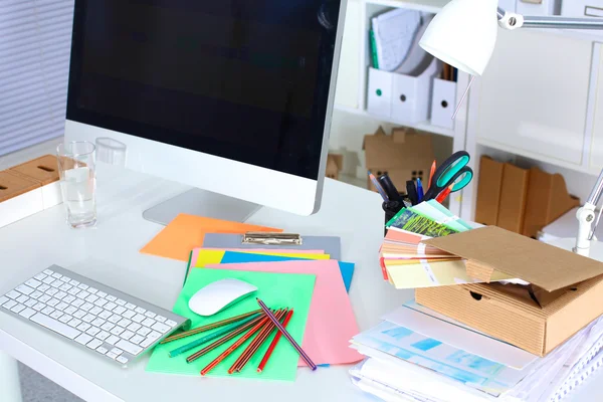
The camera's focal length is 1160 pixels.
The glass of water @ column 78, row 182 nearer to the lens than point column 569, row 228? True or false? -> true
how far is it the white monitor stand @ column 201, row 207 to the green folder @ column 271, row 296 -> 0.4 metres
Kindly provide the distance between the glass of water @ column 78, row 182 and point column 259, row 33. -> 0.4 metres
